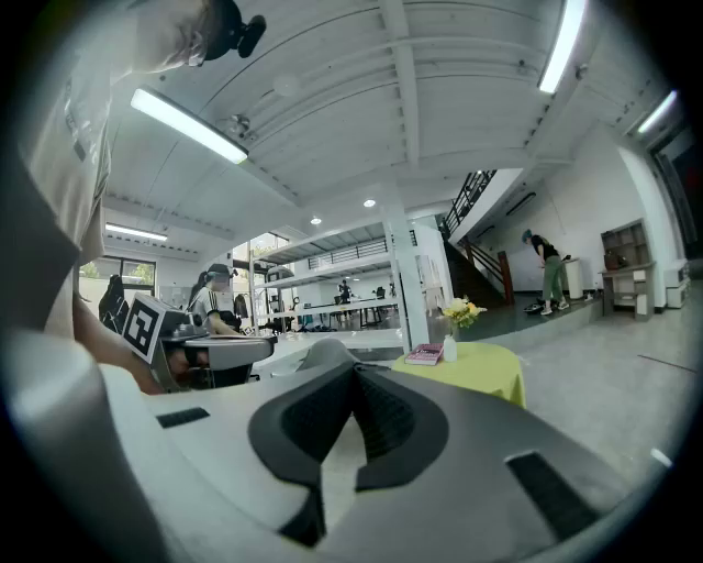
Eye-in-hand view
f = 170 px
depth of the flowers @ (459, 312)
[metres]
0.68 m

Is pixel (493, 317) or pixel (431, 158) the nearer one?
Pixel (431, 158)

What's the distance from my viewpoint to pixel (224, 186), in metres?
1.87 m

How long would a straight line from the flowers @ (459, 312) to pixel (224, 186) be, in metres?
3.04 m

